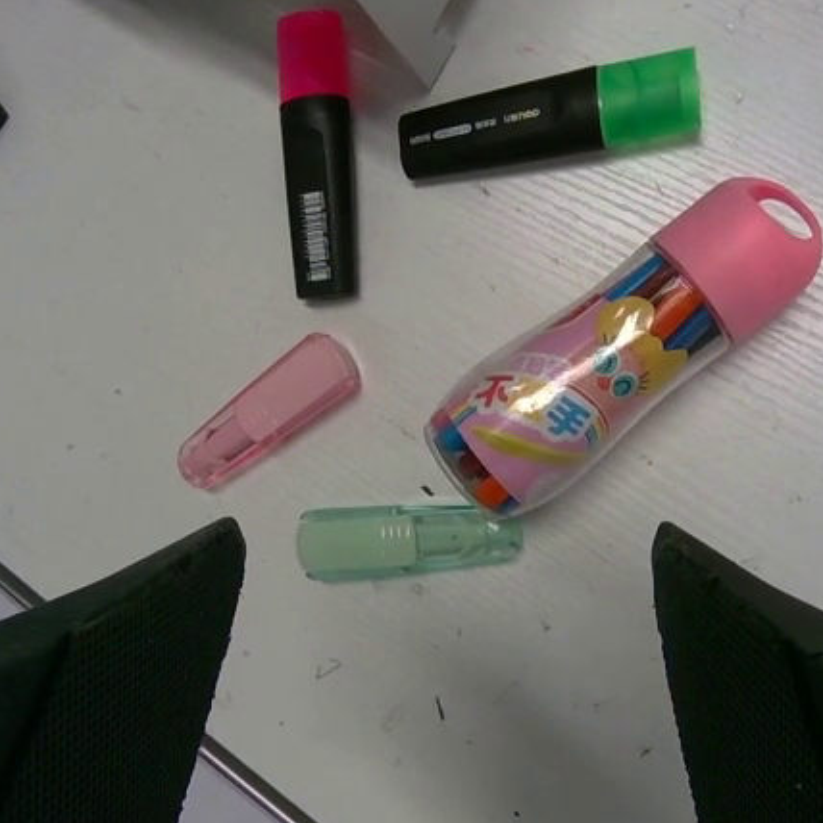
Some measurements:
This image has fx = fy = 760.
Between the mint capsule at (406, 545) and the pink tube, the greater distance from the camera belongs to the mint capsule.
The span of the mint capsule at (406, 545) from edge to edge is 1.0 inches.
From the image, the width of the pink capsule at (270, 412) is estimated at 1.0 inches.
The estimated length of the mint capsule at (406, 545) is 3.4 inches.
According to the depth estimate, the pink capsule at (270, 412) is 11.4 inches from the camera.
